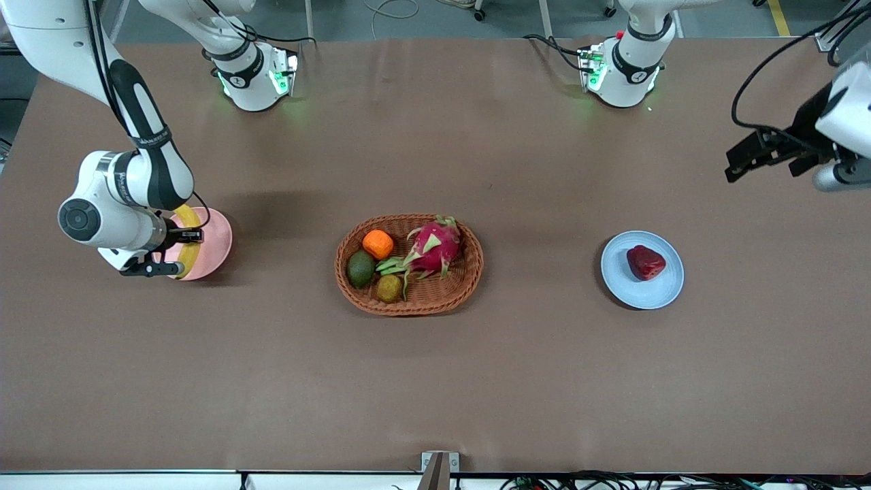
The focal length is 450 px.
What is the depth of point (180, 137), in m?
1.266
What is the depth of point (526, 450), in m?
0.970
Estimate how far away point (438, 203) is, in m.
1.181
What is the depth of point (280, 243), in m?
1.151
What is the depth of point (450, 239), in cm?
102.1
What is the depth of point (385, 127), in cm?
127.5
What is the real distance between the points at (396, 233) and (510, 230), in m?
0.292
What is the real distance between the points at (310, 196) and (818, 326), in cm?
127.6
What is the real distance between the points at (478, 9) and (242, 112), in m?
1.675
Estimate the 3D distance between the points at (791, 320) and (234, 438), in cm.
130.5
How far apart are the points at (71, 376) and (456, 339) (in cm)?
89.3
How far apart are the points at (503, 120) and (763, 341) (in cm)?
84.3
